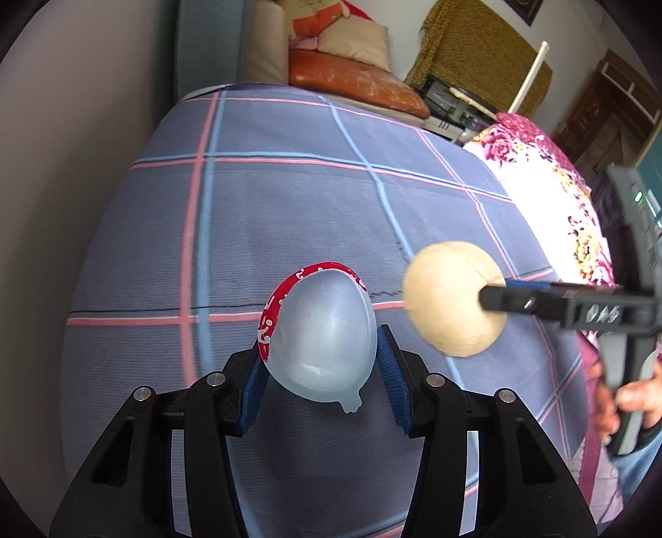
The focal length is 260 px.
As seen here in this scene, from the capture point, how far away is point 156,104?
1.437ft

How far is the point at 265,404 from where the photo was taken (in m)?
0.123

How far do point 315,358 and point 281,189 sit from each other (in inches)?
6.11

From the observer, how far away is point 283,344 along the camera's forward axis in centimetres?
9.9

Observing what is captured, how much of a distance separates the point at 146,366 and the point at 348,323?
0.116m

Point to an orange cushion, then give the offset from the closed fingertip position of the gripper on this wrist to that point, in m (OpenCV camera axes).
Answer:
(356, 81), offset (0.126, -0.760, 0.650)

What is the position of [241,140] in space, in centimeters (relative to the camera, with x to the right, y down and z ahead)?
(-8.6, -13.6, 23.5)

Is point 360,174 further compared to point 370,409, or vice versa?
point 360,174

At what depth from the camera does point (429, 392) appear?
0.070m

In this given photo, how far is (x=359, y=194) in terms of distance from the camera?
0.236m

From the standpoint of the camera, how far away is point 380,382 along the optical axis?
0.147 meters

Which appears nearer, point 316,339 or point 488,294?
point 316,339

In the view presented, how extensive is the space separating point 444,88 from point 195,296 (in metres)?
1.828

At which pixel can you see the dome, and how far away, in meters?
[453, 300], 0.168 meters

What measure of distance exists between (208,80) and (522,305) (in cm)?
75.8

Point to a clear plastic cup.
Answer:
(321, 337)

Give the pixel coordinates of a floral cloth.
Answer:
[550,195]

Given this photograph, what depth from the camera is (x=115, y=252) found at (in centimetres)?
13.8

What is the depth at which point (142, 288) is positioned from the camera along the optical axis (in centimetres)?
13.3

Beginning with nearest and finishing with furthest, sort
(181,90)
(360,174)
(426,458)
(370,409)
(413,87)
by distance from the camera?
(426,458)
(370,409)
(360,174)
(181,90)
(413,87)

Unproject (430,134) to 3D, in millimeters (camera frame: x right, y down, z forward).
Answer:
(202, -255, 403)
